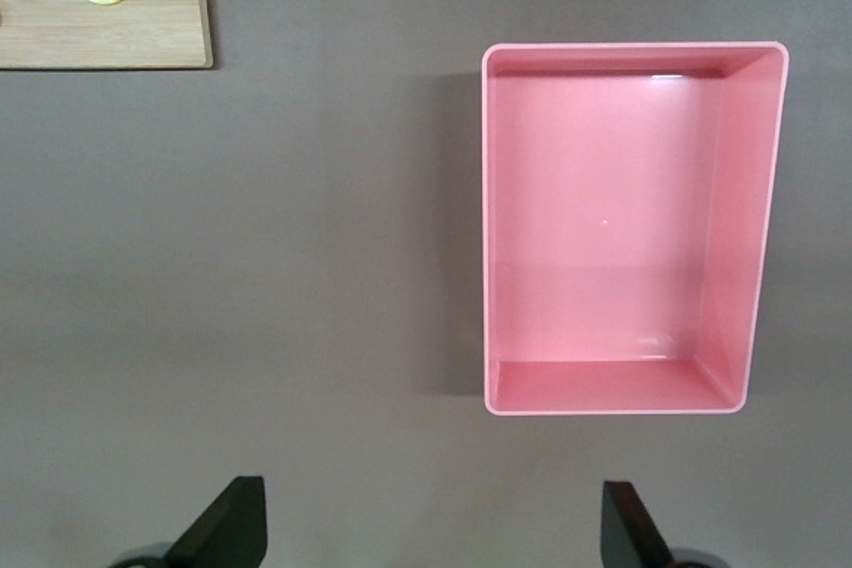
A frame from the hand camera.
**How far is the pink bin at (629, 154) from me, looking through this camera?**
0.558 m

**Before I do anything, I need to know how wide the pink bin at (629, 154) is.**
0.258 m

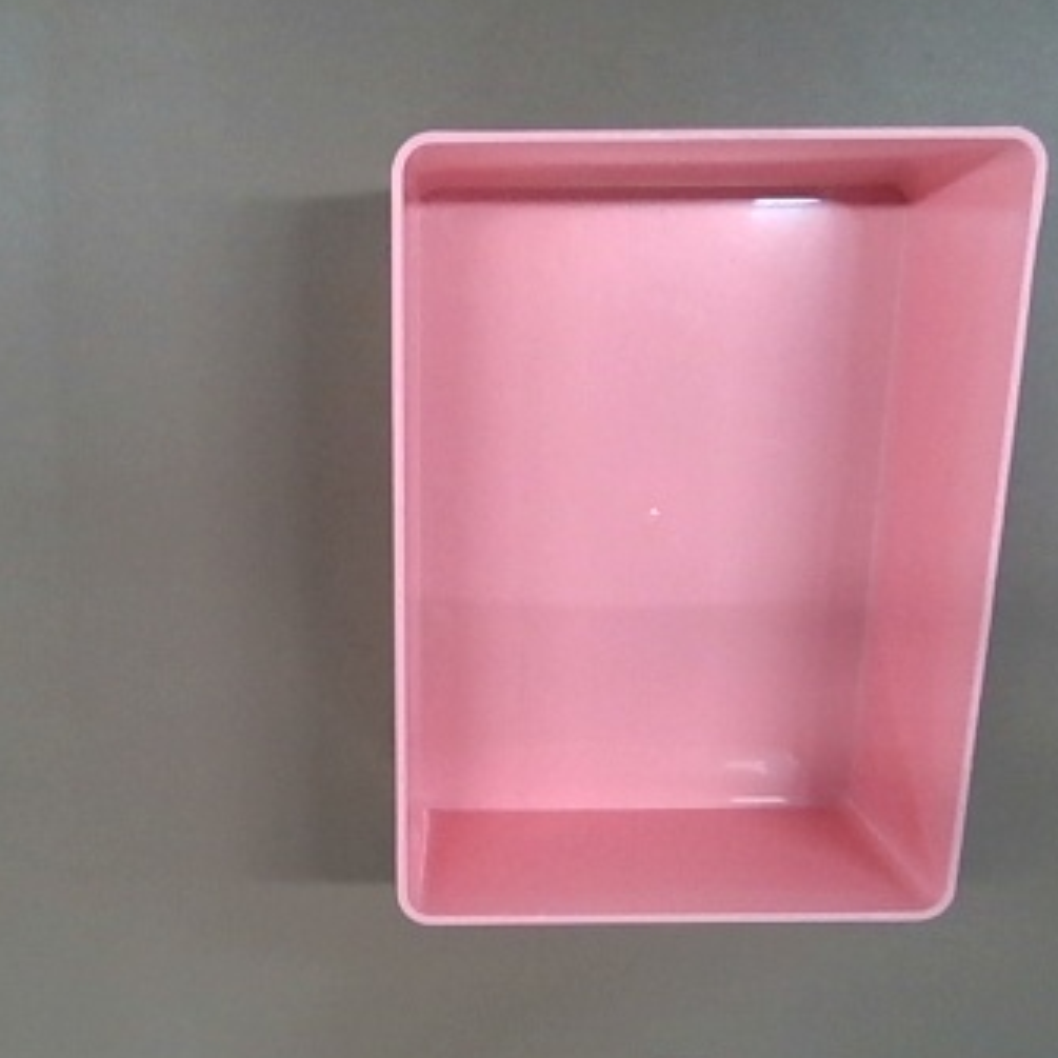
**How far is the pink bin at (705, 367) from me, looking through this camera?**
0.558 m

